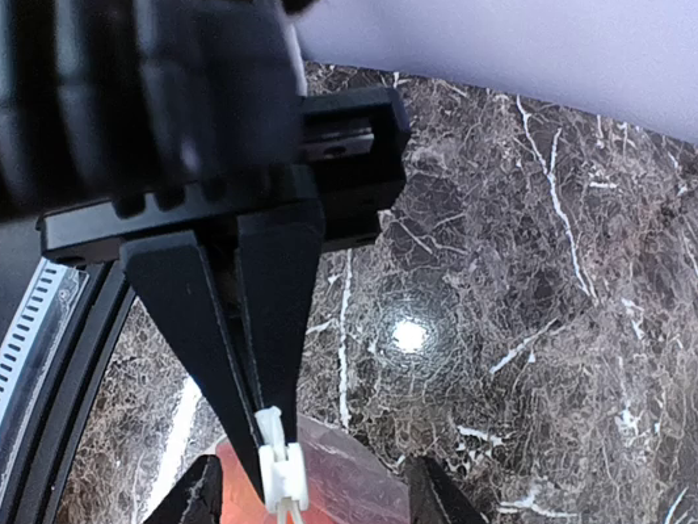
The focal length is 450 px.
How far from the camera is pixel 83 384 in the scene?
0.34 meters

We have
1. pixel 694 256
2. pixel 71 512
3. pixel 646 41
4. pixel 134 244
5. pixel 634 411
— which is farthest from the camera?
pixel 646 41

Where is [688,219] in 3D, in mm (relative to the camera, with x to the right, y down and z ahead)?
(416, -47, 442)

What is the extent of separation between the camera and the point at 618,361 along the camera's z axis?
1.174 feet

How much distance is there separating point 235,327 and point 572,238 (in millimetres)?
410

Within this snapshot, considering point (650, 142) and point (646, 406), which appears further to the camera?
point (650, 142)

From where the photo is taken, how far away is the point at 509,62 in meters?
0.54

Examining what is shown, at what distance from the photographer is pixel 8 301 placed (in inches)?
14.43

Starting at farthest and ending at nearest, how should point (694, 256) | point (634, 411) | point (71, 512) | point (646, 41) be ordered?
point (646, 41)
point (694, 256)
point (634, 411)
point (71, 512)

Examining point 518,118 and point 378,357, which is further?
point 518,118

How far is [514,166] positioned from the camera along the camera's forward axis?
1.538ft

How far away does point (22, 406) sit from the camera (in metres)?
0.32

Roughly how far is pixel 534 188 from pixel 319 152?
0.41 metres

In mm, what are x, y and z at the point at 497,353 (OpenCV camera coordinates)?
(127, 78, 363)

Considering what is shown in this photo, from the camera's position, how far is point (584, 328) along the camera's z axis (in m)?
0.38

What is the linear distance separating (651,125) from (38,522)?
841mm

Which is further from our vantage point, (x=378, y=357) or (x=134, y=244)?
(x=378, y=357)

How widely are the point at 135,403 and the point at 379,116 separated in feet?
1.07

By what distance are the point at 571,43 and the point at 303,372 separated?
1.702 ft

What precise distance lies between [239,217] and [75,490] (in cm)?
34.1

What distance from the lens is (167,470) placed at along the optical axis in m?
0.31

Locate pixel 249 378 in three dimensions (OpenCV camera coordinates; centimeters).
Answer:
(-2.4, 2.9, 10.5)

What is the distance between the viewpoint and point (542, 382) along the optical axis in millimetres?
350
